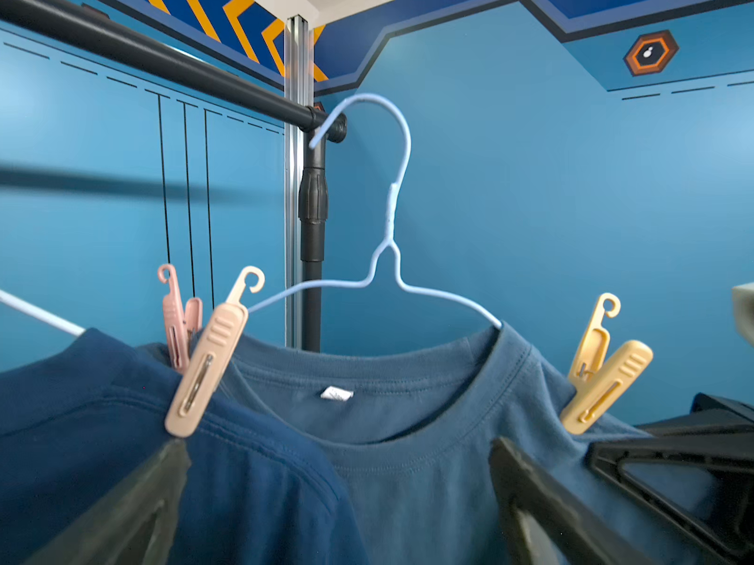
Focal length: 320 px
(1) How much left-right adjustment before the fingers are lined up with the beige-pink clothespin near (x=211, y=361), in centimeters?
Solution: 5.6cm to the left
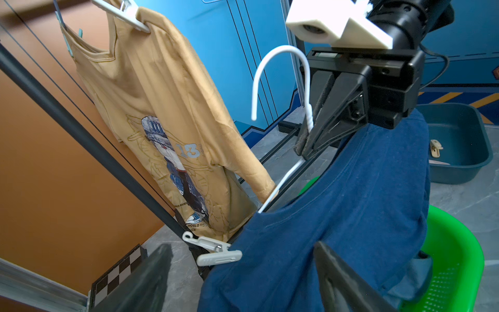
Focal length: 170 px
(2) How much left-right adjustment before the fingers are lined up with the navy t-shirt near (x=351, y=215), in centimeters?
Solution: 13.4cm to the right
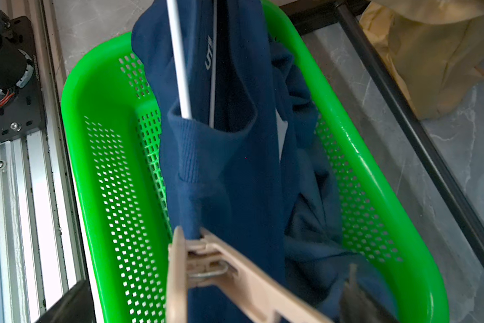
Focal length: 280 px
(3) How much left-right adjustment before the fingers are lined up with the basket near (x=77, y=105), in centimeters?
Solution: 15.3cm to the left
